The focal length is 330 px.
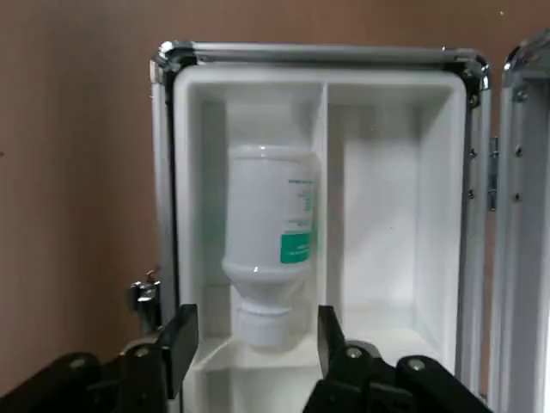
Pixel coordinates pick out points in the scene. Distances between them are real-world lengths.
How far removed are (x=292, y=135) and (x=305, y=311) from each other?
0.099 metres

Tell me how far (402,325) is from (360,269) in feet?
0.150

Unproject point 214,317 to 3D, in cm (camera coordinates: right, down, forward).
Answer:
(-3.6, 6.2, 19.3)

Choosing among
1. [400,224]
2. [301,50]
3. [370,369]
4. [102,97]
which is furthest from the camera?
[102,97]

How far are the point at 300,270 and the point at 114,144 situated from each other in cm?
18.9

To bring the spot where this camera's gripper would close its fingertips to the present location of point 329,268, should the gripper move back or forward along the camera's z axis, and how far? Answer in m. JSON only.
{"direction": "forward", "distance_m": 0.045}

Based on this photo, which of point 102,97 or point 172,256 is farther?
point 102,97

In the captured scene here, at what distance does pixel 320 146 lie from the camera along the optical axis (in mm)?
164

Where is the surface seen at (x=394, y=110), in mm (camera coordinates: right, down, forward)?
(69, -59, 195)

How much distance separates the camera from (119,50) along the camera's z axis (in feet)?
0.833

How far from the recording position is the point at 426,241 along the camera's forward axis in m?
0.192

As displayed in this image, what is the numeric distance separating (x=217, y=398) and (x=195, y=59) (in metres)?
0.182

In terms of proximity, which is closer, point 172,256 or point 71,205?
point 172,256

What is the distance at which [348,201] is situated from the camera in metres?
0.199

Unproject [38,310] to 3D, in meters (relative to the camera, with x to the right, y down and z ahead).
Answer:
(-0.193, 0.080, 0.268)

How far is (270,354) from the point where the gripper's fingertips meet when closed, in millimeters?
32

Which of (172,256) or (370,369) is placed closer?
(370,369)

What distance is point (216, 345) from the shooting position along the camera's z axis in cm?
18.4

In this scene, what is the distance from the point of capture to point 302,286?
178 mm

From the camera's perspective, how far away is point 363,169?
19.8cm

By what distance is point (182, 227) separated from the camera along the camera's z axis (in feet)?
0.519

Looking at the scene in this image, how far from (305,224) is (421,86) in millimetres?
91

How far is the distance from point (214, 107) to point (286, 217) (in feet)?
0.250

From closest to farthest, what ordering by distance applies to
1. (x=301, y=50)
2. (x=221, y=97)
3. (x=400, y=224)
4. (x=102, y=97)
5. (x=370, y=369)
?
(x=370, y=369), (x=301, y=50), (x=221, y=97), (x=400, y=224), (x=102, y=97)

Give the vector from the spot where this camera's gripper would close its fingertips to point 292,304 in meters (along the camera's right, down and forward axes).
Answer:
(0.017, -0.002, 0.019)

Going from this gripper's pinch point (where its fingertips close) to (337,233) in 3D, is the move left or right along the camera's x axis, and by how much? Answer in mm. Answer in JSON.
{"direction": "right", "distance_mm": 45}

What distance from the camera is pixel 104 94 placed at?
10.09 inches
